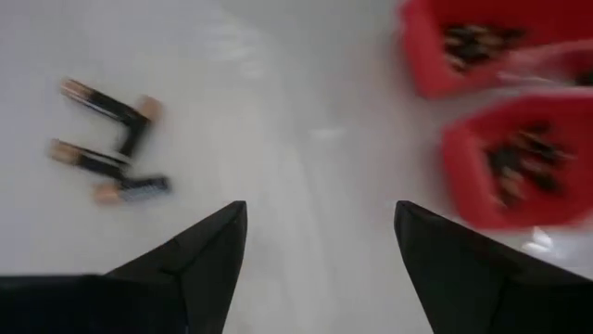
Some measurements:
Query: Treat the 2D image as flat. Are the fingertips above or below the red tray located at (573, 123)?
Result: Below.
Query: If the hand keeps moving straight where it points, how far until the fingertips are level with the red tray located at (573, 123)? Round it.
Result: 26 cm.
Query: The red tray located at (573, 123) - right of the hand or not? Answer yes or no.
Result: Yes.
